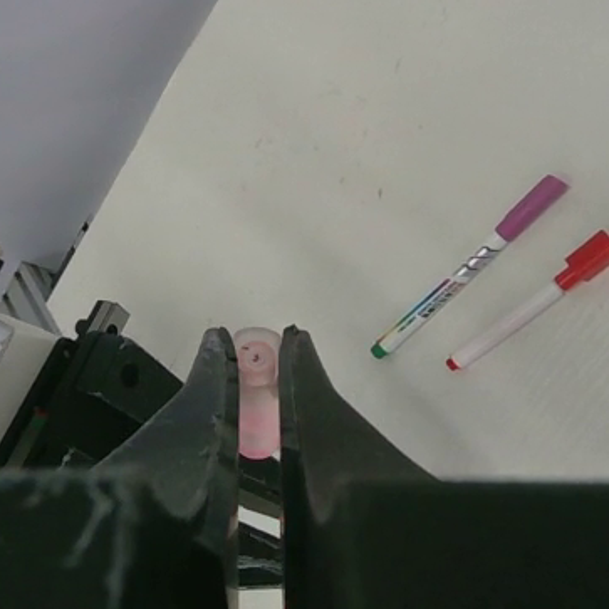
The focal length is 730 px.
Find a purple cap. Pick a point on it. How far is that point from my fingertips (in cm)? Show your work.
Where the fingertips would meet: pixel (265, 341), depth ≈ 14.9 cm
Purple cap: pixel (549, 190), depth ≈ 37.3 cm
Ahead = object depth - fingertip depth = 37.3 - 14.9 = 22.4 cm
Right of the fingertips ≈ 14.5 cm
Down from the fingertips ≈ -5.1 cm
Total distance = √(ahead² + right² + down²) = √(22.4² + 14.5² + (-5.1)²) = 27.2 cm
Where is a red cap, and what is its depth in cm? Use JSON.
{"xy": [598, 252], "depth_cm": 34.3}
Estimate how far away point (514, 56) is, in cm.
41.8
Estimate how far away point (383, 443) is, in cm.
8.6
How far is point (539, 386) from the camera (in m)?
0.357
